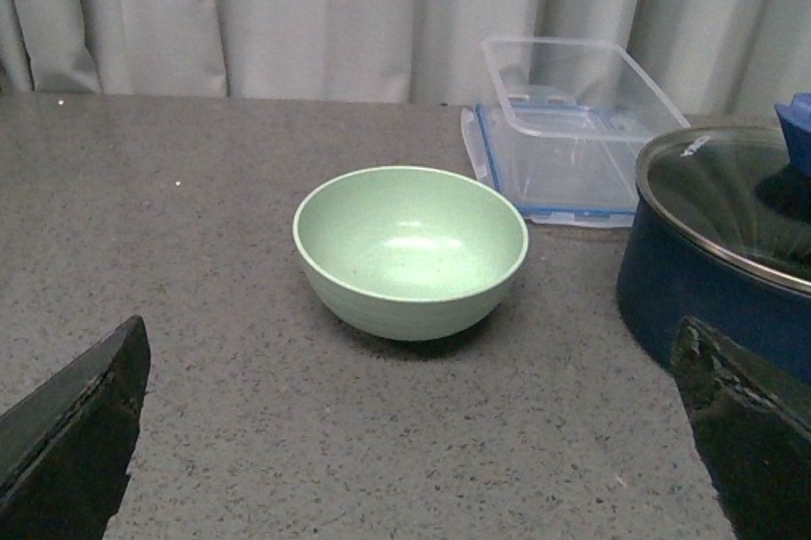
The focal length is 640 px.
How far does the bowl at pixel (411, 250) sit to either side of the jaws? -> 35 millimeters to the right.
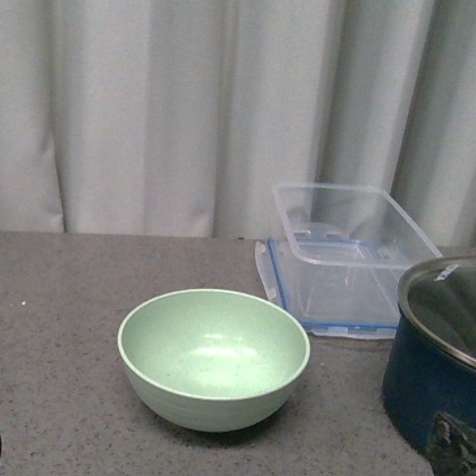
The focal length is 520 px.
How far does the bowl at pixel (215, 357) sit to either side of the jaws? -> 35 millimeters to the right.
